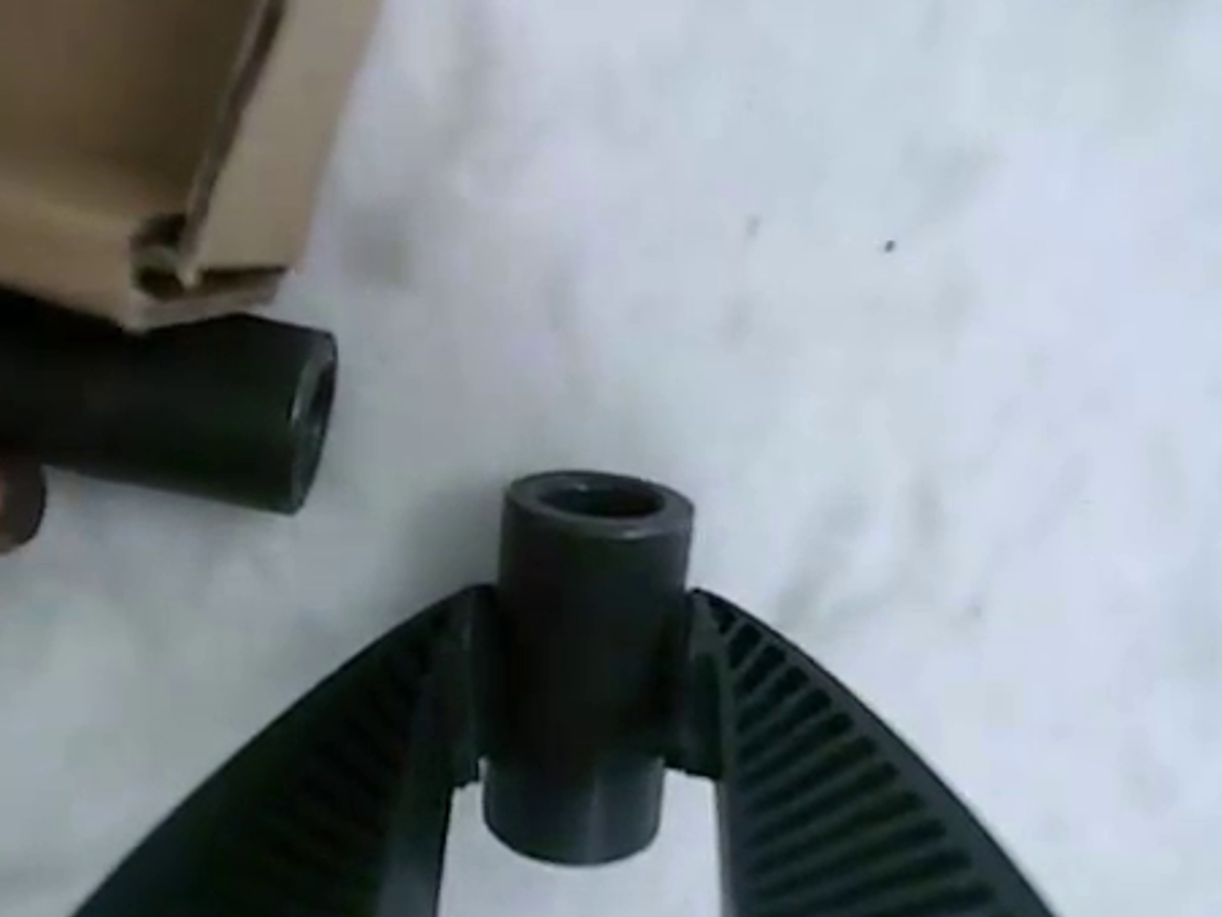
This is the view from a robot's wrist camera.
(1) how long is the black cylindrical sleeve actually, not in the image
Solution: Around 38 mm, longest side.
(2) Estimate the black cylindrical sleeve's real width, not how big it looks in the image.
Solution: Around 17 mm, I'd say.
(3) What's the distance from my viewpoint to the black cylindrical sleeve?
Solution: Roughly 111 mm from the viewpoint.
